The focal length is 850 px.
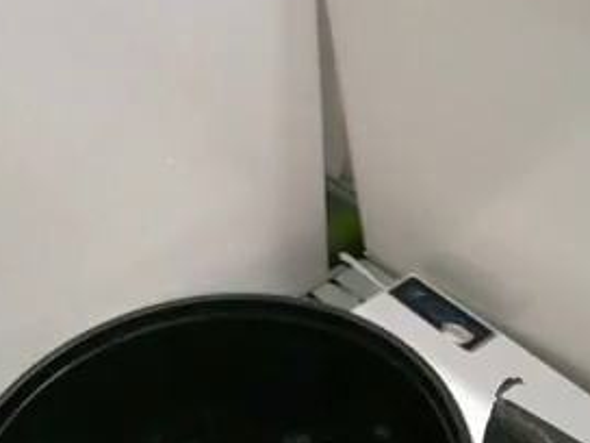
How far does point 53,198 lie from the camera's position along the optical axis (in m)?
0.66

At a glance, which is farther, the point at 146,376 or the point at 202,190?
the point at 202,190

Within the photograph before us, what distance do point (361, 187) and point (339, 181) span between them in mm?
28

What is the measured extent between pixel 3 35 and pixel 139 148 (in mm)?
148

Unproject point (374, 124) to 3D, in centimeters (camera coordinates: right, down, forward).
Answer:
(6.9, -8.3, 76.5)

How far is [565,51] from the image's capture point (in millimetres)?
557

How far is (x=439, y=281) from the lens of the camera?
0.80m

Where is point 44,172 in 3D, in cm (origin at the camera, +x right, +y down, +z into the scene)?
(-18.8, -3.6, 64.0)

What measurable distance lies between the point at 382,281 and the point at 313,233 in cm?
8.8

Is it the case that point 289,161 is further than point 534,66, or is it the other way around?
point 289,161

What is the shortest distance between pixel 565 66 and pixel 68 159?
0.36 meters

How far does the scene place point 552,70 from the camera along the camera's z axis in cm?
57.2

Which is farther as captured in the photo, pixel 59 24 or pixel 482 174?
pixel 482 174

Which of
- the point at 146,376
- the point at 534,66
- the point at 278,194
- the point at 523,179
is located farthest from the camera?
the point at 278,194

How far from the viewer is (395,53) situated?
2.283 feet

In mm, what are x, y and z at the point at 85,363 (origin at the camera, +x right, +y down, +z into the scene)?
(-110, 74, 436)

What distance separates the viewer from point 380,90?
2.416 ft

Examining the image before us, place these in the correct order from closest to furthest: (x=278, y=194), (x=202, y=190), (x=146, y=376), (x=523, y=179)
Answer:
(x=146, y=376)
(x=523, y=179)
(x=202, y=190)
(x=278, y=194)

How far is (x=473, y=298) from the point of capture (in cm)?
77.4

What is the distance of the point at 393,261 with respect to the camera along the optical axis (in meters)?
0.86

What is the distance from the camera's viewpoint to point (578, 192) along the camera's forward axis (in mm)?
606

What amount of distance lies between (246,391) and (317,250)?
0.43 metres

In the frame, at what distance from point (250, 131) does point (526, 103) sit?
247 millimetres
